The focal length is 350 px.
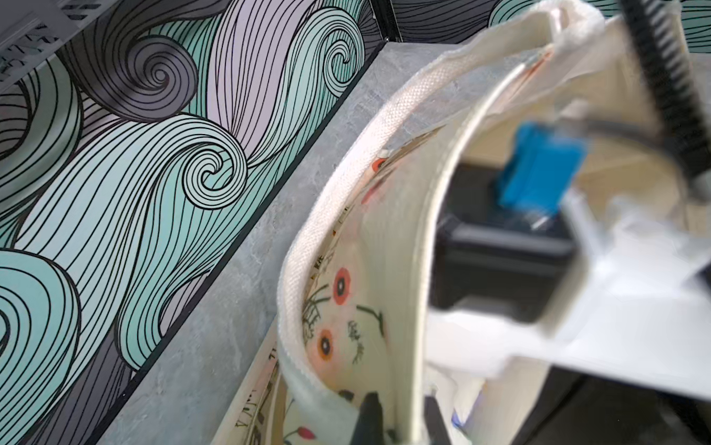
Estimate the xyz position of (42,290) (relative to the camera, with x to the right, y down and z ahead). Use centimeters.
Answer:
(-36.3, 7.3, 46.3)

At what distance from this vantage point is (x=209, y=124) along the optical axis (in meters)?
0.556

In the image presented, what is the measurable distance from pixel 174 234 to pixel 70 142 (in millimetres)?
165

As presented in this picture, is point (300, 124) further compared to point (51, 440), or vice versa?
point (300, 124)

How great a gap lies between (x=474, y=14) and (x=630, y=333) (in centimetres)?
72.9

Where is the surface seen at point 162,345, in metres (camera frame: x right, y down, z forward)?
(-0.283, 0.171, 0.571)

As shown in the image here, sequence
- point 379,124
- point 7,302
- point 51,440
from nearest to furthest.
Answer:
point 379,124 < point 7,302 < point 51,440

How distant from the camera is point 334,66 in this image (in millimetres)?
694

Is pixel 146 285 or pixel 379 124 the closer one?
pixel 379 124

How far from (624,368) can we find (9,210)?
0.556 m

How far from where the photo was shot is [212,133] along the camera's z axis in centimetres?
56.1

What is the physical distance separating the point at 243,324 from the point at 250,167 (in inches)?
9.57

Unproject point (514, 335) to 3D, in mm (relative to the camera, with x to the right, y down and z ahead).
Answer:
(38, 25, 80)

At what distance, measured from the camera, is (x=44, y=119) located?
42.5 centimetres

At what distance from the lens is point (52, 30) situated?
0.920 ft

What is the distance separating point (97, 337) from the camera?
1.702 feet

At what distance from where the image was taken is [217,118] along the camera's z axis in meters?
0.559

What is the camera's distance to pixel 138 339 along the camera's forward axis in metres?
0.557

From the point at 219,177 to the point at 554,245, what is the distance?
22.70 inches

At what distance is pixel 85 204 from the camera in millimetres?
471

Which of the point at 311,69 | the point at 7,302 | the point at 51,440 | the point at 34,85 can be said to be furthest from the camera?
the point at 311,69

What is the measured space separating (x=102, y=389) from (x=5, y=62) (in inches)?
17.00

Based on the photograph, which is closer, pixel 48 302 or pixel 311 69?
pixel 48 302
